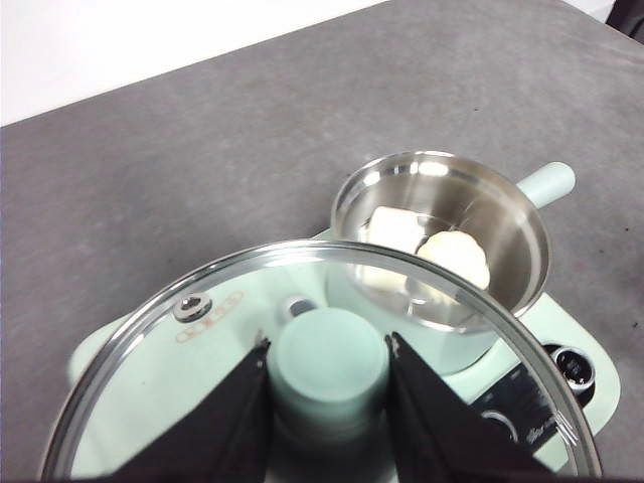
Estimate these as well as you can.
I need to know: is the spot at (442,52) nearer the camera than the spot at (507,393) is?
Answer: no
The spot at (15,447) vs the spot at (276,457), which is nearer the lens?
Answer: the spot at (276,457)
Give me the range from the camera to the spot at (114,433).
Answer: 141 mm
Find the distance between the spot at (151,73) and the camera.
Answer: 623 mm
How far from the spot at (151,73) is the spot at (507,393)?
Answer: 579 mm
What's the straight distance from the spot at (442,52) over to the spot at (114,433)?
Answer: 708 mm
